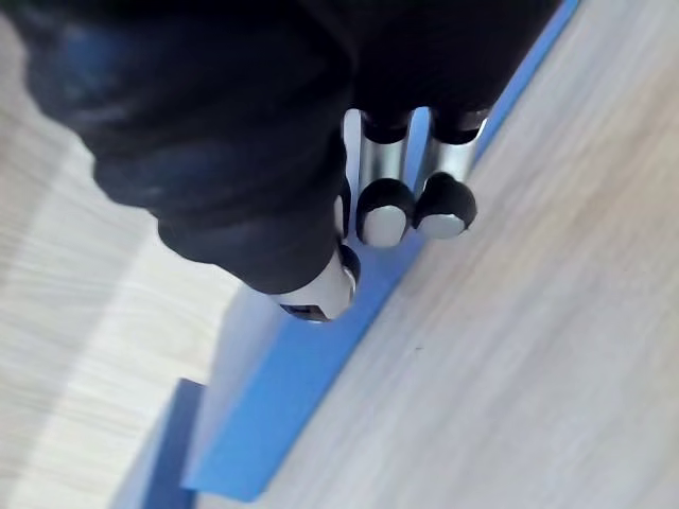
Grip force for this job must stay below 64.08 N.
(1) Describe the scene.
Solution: A black robotic hand with silver-tipped fingers reaches down from the top of the view. Below it, a long blue strip runs diagonally beside a pale wood-grain surface, with a second, darker blue piece at the lower left. The image is somewhat blurry.
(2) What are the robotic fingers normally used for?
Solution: They are used for gripping and handling objects.
(3) Is the point at (x=354, y=333) less than 450 mm away from where the picture was taken? (Y/N)
Solution: Y
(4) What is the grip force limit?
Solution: Below 64.08 N
(5) Could you estimate how far the point at (x=288, y=415) is from the camera, in millimeters? Just the number.
Solution: 187
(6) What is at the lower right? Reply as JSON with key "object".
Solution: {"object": "pale wood-grain surface"}
(7) Say the depth of the point at (x=439, y=237). (Unit: millimeters) Just the number.
Solution: 116
